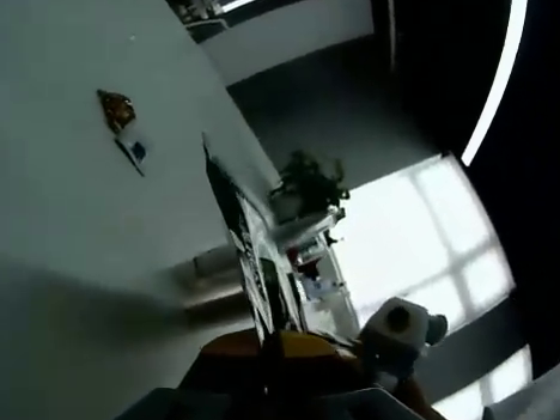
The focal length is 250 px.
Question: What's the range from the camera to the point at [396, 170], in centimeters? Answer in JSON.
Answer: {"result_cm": 252.3}

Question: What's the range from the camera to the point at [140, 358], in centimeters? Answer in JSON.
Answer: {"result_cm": 16.0}

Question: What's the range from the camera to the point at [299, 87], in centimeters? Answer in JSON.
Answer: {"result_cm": 294.0}

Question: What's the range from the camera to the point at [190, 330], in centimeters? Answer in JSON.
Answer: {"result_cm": 24.4}

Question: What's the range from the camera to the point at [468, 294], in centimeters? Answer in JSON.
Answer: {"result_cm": 188.7}

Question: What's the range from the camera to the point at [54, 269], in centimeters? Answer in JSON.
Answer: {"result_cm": 11.9}

